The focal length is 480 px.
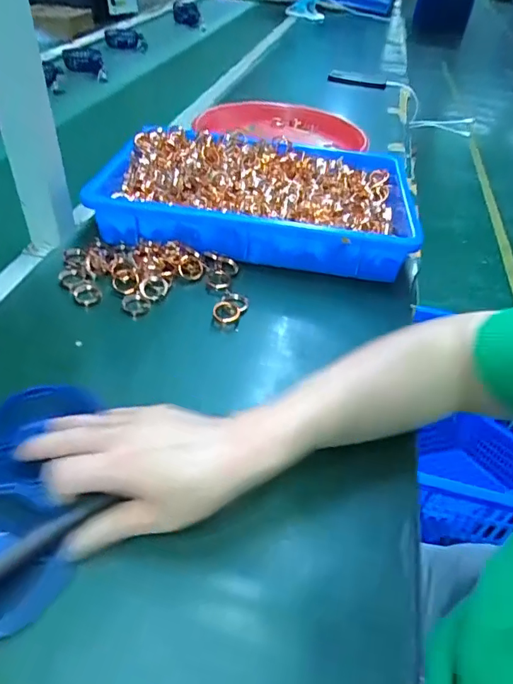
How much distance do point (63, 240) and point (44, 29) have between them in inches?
35.31

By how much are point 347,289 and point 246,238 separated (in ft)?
0.413

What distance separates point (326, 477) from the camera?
333 millimetres

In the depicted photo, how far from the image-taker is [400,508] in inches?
12.64

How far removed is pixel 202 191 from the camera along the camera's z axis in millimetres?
582

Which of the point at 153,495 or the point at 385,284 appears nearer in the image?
the point at 153,495

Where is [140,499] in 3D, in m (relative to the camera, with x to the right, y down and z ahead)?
(-0.070, 0.095, 0.288)

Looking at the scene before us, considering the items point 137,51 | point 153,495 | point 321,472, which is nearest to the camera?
point 153,495

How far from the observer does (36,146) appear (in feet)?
1.551

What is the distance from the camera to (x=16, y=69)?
42.3 cm

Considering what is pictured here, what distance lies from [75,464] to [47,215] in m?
0.334

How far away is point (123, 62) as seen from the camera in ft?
3.983

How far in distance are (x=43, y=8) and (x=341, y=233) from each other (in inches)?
42.86

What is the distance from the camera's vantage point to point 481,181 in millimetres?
1972

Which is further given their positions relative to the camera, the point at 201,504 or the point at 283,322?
the point at 283,322

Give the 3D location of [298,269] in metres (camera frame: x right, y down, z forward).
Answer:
(0.048, -0.083, 0.543)

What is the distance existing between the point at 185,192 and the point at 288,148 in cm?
16.5

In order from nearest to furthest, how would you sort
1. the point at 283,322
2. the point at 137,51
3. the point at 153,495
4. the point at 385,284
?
1. the point at 153,495
2. the point at 283,322
3. the point at 385,284
4. the point at 137,51

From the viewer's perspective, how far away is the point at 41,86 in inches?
17.43

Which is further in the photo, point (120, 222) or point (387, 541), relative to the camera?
point (120, 222)

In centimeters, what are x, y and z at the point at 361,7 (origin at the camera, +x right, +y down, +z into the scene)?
(39.1, -124.6, 177.6)

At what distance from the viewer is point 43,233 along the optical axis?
0.532 meters

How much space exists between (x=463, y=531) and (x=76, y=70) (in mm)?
1161
